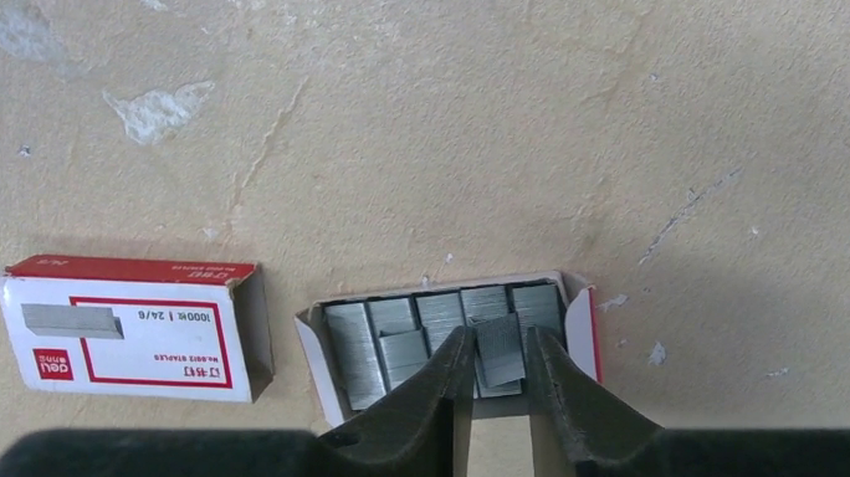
<question>Need depth of the box near (131, 329) from the camera. (Unit: mm)</question>
<answer>Around 150 millimeters.</answer>
<question>To pick up the box near (131, 329), how wide is it across? (Unit: mm)</question>
<answer>Around 40 millimeters.</answer>
<question>Say how far the desk near (715, 162) is from the box near (131, 329). (Unit: mm)</question>
<answer>Around 167 millimeters.</answer>
